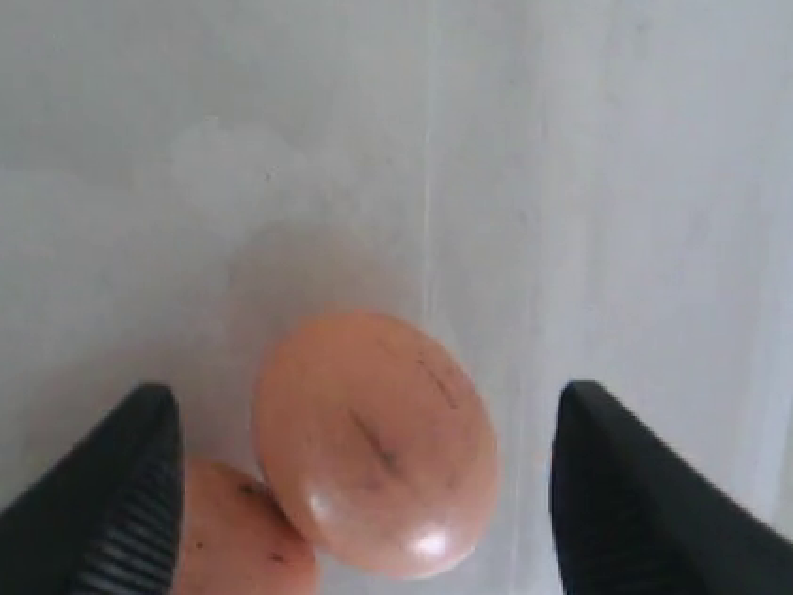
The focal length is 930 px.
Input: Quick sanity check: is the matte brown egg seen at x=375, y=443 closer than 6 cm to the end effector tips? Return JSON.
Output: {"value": true}
